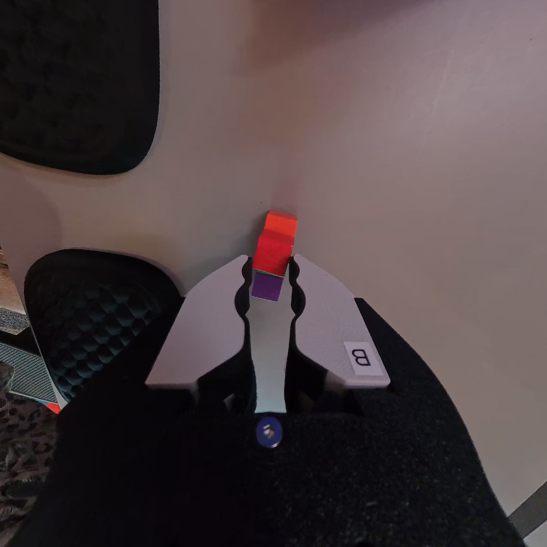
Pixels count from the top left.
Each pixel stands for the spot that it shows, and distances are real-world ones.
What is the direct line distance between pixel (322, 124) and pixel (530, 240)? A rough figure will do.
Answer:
It's about 16 cm.
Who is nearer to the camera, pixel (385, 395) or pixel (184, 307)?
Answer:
Looks like pixel (385, 395).
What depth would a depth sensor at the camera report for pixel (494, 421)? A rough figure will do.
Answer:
Estimated at 23 cm.
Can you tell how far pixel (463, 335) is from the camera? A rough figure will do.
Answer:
Around 19 cm.
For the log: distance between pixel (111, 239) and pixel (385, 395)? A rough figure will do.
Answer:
Roughly 20 cm.
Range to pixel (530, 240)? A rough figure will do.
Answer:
The camera is 16 cm from pixel (530, 240).
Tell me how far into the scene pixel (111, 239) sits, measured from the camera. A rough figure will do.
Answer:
It's about 18 cm away.
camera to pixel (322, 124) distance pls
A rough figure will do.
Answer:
Somewhere near 14 cm.
